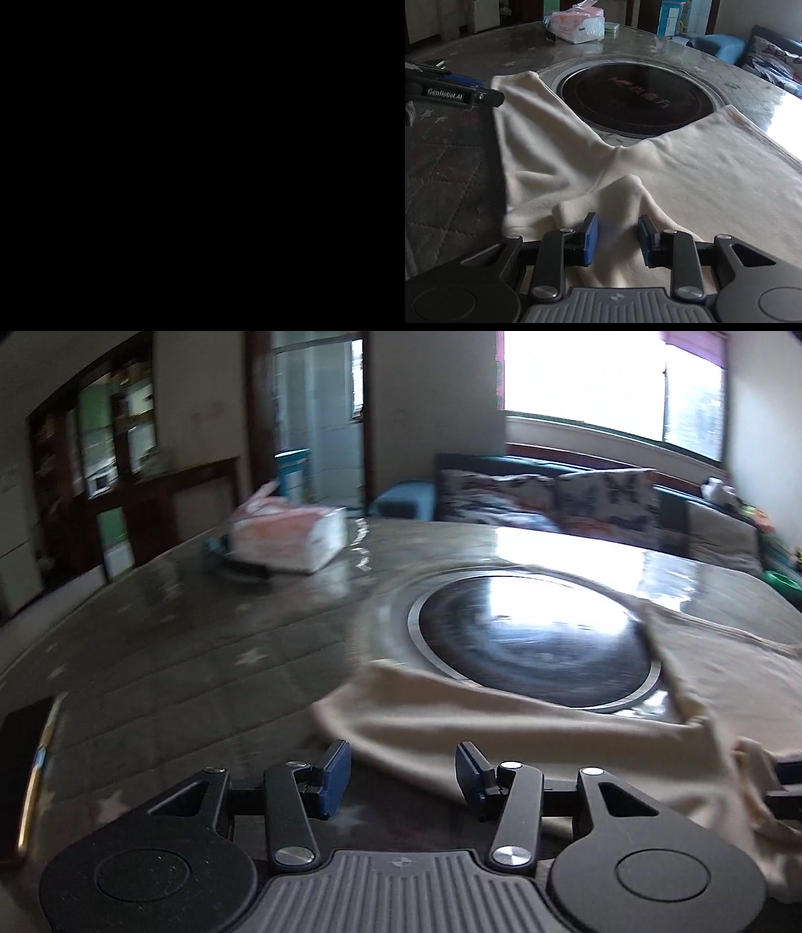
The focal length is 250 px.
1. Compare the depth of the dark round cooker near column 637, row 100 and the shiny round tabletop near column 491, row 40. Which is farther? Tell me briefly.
The farther one is the shiny round tabletop.
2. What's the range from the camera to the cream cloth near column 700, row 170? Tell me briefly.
0.217m.
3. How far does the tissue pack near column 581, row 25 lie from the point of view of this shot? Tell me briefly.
Estimated at 0.480m.
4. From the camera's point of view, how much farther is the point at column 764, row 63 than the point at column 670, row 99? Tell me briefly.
The point at column 764, row 63 is farther by 0.983m.
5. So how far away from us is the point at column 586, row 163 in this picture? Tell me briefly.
0.213m or so.
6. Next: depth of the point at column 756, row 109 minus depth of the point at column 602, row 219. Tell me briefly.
The gap is 0.173m.
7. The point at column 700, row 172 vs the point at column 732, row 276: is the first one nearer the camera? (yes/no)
no
